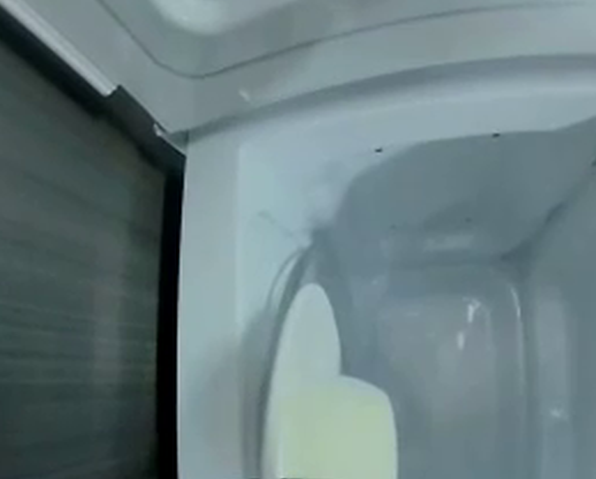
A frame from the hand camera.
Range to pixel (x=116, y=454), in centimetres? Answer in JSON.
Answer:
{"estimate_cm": 10.8}
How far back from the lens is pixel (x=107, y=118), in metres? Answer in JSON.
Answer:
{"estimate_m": 0.140}
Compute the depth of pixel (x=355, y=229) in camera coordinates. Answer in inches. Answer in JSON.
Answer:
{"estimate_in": 11.2}
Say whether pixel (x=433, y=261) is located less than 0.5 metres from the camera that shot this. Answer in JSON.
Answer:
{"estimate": true}
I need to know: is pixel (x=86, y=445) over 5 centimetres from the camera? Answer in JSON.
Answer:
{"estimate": true}
